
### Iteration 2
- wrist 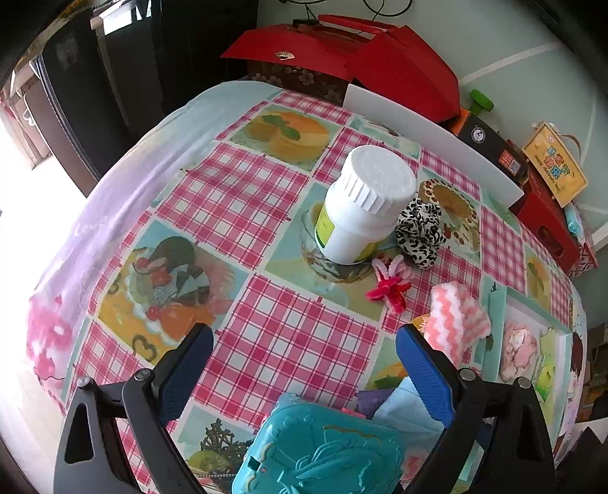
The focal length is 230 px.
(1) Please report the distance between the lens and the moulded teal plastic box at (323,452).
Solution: 8.2 cm

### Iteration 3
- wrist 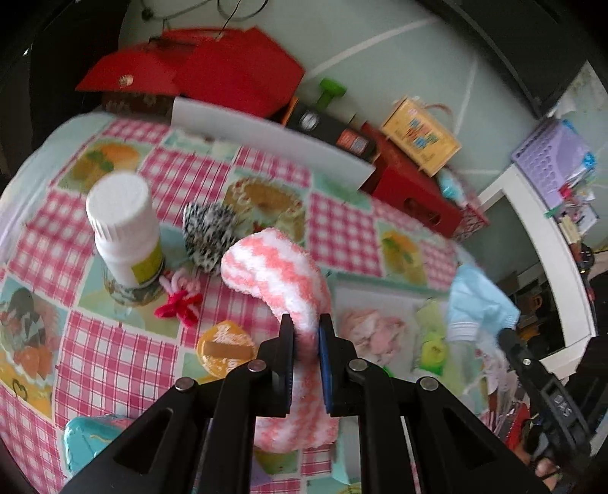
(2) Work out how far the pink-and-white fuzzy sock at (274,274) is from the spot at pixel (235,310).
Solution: 11.6 cm
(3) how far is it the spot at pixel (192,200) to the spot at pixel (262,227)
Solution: 9.3 cm
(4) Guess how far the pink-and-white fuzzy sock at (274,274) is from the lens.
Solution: 12.0 cm
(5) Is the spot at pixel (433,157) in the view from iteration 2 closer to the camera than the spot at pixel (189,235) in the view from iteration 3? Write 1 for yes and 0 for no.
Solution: 0
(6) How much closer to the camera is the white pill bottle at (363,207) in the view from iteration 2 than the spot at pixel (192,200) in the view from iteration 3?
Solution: 11.3 cm

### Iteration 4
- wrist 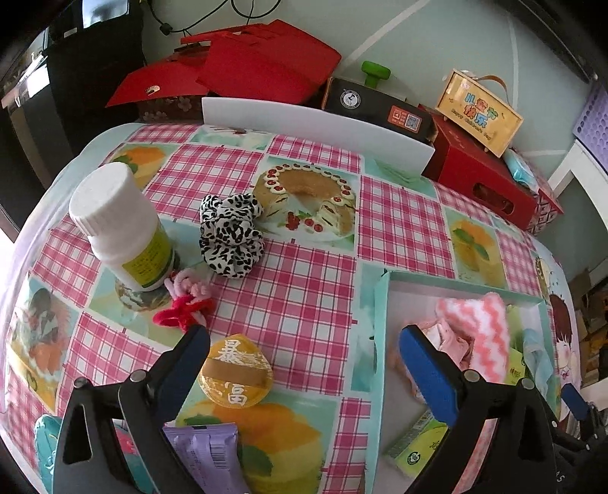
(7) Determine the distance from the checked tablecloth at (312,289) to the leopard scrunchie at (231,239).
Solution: 7.7 cm
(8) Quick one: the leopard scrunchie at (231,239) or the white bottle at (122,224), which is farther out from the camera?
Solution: The leopard scrunchie
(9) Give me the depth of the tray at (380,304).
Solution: 17.3 cm

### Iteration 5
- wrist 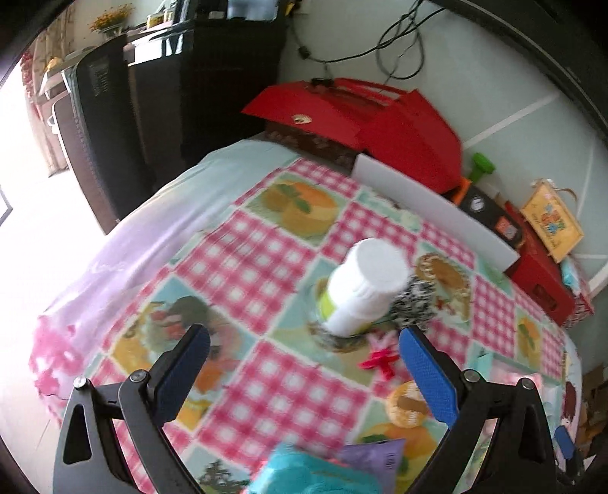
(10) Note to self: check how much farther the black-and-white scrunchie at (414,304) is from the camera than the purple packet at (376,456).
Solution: 7.8 cm
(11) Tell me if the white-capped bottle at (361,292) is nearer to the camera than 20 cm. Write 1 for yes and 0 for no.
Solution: 1

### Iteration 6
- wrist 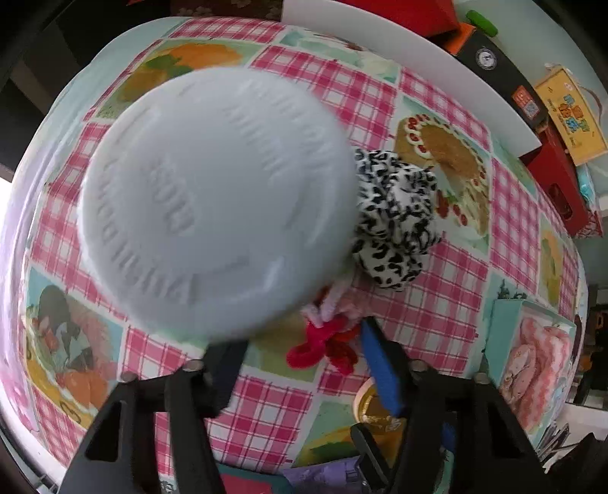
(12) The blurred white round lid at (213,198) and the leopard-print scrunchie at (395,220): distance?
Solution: 9.4 cm
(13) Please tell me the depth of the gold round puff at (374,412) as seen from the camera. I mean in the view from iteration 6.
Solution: 11.1 cm
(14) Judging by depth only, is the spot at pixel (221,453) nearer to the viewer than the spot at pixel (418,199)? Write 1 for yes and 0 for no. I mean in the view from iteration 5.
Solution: 1
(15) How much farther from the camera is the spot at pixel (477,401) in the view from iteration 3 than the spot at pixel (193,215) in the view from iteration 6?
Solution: 23.8 cm
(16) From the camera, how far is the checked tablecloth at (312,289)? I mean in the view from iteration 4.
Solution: 19.4 cm
